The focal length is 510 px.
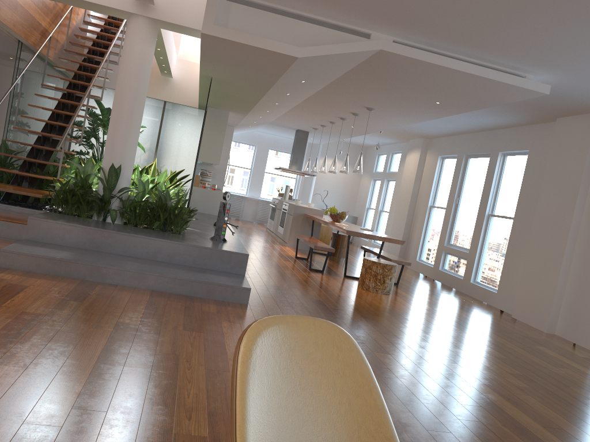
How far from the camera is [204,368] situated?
2900 mm

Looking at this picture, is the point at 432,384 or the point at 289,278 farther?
the point at 289,278

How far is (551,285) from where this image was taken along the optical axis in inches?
247

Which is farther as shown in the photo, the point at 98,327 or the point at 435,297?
the point at 435,297

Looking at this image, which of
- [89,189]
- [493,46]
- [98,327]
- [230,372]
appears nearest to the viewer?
[230,372]

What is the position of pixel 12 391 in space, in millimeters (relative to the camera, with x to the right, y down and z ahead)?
(-1215, 736, 2201)

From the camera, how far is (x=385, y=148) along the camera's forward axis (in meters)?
13.1

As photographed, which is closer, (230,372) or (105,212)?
(230,372)

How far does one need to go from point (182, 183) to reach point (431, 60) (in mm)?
6154

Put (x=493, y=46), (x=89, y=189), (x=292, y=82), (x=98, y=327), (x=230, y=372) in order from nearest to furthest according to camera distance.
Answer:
(x=230, y=372), (x=98, y=327), (x=493, y=46), (x=89, y=189), (x=292, y=82)

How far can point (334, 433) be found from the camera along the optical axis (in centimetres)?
137

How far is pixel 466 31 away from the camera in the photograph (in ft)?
14.3

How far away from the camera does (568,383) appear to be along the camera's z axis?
13.6 ft

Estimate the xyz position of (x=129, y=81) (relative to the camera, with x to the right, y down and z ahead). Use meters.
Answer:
(-1.75, -1.47, 5.39)

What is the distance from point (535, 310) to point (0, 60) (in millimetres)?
9457

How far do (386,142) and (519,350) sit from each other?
8.22 meters

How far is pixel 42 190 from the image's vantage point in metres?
5.76

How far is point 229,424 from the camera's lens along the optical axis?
90.3 inches

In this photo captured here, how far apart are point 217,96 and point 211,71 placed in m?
1.82

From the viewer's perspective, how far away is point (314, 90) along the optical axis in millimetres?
6992

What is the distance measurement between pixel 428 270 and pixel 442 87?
15.7 feet

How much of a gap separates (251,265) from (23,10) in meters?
4.17

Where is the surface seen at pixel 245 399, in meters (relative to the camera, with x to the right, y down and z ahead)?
(-0.12, 0.42, 1.20)
